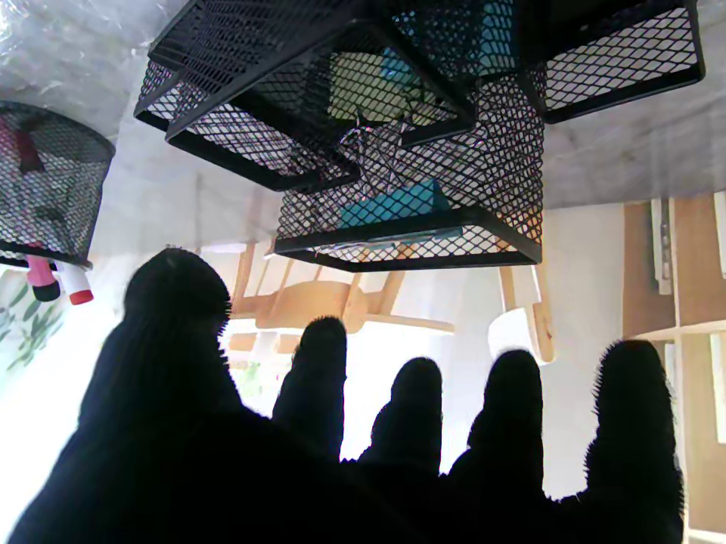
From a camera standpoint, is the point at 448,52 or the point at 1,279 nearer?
the point at 448,52

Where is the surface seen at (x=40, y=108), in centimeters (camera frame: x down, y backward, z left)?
(-10.8, -29.0, 21.3)

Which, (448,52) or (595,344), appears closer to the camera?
(448,52)

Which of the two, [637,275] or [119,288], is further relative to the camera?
[119,288]

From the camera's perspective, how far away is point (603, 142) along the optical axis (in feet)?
0.776

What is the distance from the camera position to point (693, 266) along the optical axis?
26.8 centimetres

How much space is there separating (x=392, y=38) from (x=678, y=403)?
0.902ft

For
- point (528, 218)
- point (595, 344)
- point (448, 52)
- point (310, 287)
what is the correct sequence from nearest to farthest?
1. point (448, 52)
2. point (528, 218)
3. point (595, 344)
4. point (310, 287)

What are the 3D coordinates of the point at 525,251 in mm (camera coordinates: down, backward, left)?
(-7, -138, -56)

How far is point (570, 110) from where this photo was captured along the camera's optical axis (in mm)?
153

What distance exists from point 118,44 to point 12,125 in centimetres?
13.8

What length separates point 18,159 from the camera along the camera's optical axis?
0.297 meters

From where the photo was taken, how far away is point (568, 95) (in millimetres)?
156

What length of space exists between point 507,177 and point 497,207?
0.014m

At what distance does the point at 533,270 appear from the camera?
33.6 cm

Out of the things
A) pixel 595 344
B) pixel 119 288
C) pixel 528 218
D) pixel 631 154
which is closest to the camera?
pixel 528 218

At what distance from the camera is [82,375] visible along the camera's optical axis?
0.718 metres

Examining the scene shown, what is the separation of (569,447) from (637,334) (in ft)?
0.298

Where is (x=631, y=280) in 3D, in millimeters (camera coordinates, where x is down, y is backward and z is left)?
(6, -289, -198)

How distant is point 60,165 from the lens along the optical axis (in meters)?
0.310

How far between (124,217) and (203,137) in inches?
17.72

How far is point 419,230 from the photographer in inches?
5.19

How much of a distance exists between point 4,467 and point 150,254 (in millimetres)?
422
